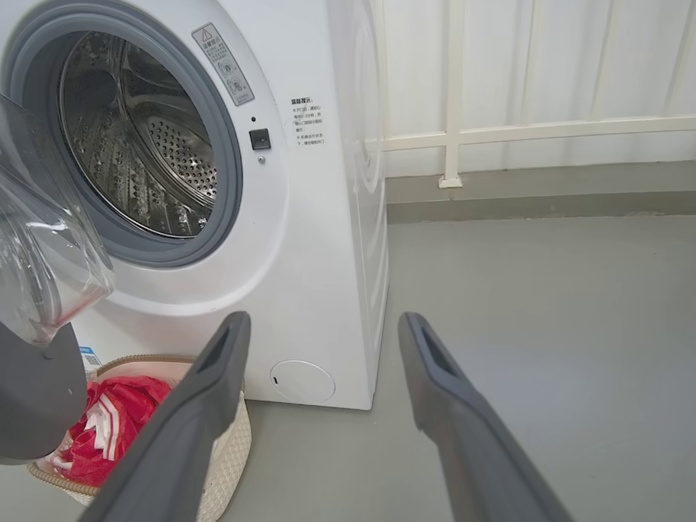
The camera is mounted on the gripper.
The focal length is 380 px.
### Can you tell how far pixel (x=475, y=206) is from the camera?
112.0 centimetres

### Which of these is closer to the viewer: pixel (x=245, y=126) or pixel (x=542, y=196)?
Pixel (x=245, y=126)

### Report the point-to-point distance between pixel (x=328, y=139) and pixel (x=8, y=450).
35.8 centimetres

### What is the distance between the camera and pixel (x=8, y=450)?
22.1 centimetres

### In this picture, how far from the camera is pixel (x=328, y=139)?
37.2 centimetres

